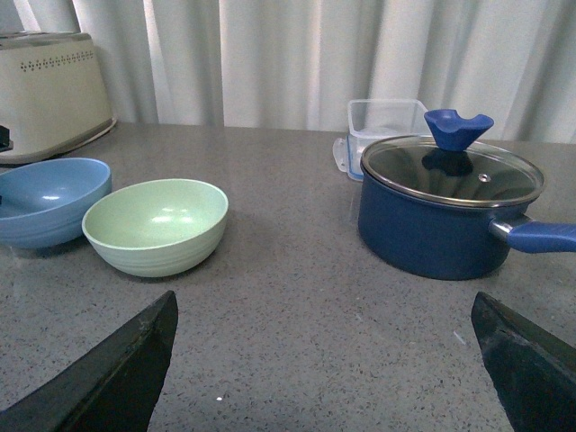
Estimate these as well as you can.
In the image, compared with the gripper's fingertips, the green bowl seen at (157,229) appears higher.
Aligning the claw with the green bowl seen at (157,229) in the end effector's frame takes 0.157 metres left and 0.141 metres down.
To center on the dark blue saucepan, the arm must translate right.
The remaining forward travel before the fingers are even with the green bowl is 0.269 metres.
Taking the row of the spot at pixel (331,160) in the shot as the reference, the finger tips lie below it.
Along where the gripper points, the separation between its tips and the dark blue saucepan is 0.192 metres.
